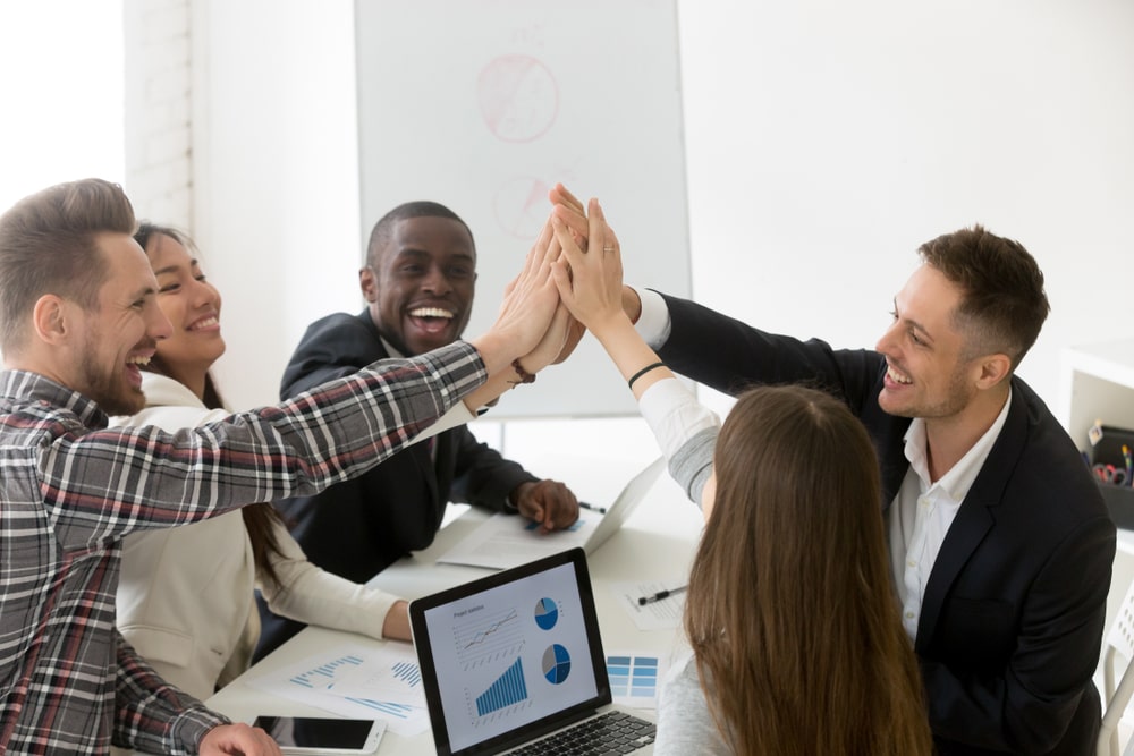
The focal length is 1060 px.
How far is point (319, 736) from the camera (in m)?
1.45
